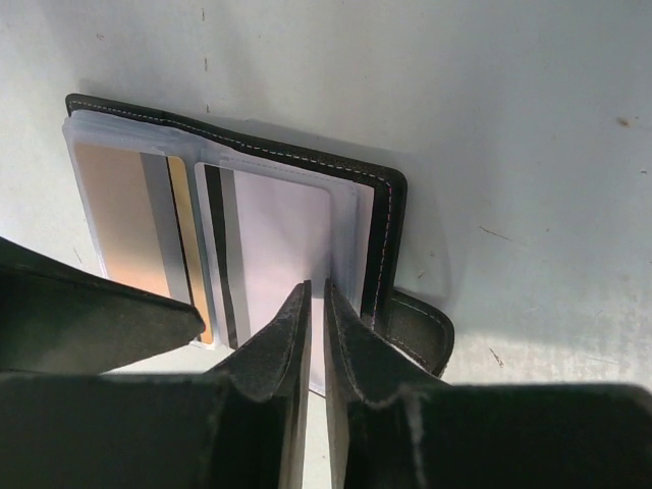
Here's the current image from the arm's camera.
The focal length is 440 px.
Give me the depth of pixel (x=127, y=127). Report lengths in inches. 6.5 in
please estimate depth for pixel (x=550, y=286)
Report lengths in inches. 4.5 in
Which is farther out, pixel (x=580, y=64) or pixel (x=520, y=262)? pixel (x=520, y=262)
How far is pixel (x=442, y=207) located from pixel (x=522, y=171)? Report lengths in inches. 0.9 in
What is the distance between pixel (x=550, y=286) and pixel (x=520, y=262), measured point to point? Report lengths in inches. 0.4 in
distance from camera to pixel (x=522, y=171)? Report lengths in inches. 4.2 in
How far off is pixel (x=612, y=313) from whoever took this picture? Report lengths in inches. 4.3 in
